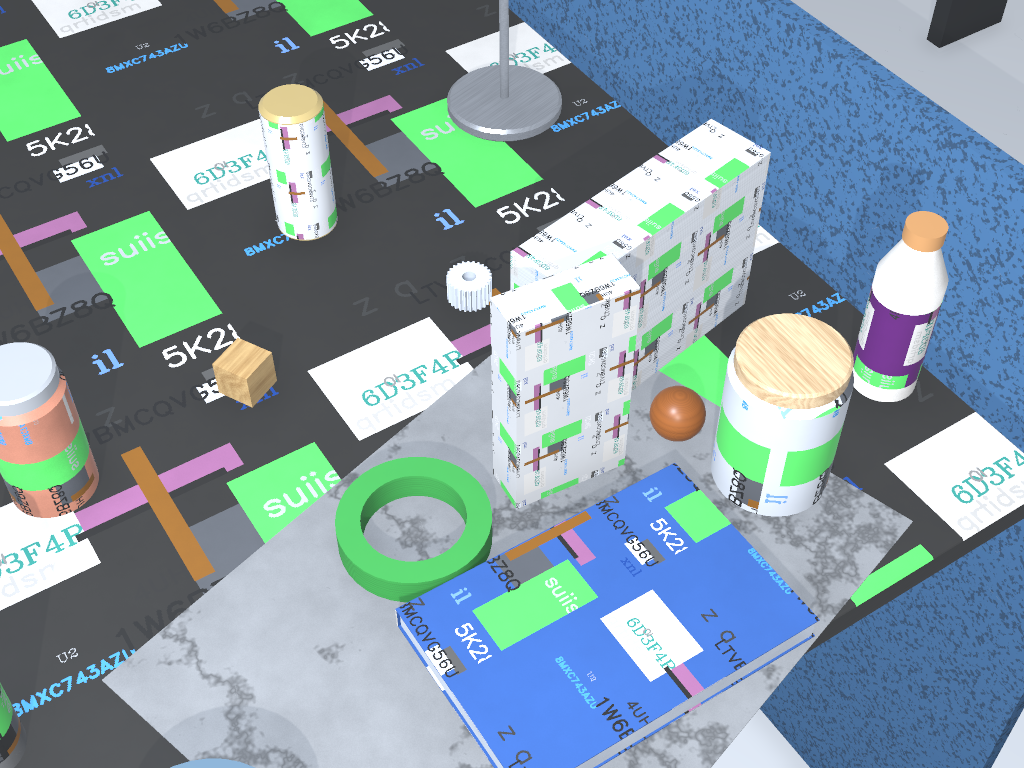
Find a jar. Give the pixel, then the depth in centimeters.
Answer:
(41, 435), 94.5 centimeters

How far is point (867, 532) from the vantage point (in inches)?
39.46

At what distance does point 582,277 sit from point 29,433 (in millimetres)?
390

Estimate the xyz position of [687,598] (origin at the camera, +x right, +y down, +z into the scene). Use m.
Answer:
(0.120, 0.146, 0.940)

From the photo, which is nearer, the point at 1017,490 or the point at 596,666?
the point at 596,666

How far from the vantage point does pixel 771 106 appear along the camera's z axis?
132.6 centimetres

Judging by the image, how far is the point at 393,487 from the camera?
1.01 meters

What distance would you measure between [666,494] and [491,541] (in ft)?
0.43

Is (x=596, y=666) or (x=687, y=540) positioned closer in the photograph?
(x=596, y=666)

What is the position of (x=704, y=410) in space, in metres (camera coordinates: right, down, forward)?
(0.146, 0.020, 1.042)

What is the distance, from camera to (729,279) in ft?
3.65

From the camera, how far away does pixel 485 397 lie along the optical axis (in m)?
1.09

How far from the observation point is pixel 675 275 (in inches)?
40.93

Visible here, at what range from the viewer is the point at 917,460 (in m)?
1.05

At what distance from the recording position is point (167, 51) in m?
1.41

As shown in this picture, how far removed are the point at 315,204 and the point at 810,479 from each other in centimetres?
48.7

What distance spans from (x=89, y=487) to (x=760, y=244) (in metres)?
0.60

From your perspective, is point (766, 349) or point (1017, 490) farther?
point (1017, 490)
